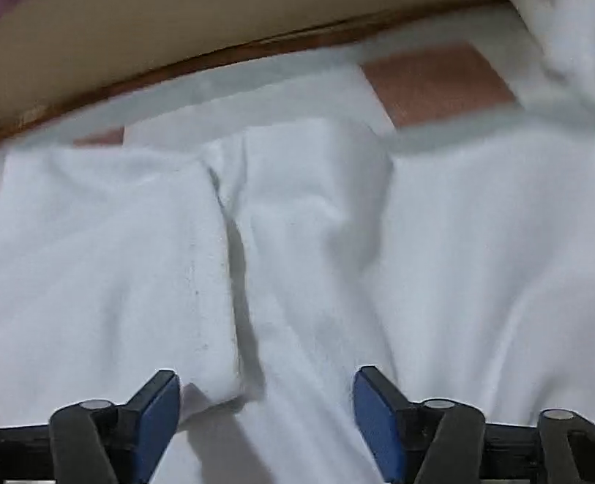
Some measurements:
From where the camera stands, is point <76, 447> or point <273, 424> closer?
The nearer one is point <76, 447>.

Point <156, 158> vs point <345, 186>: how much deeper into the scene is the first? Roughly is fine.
Roughly 36 mm.

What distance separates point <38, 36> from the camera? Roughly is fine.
Its depth is about 282 mm.

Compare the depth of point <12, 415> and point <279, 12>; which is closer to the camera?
Point <12, 415> is the nearer one.

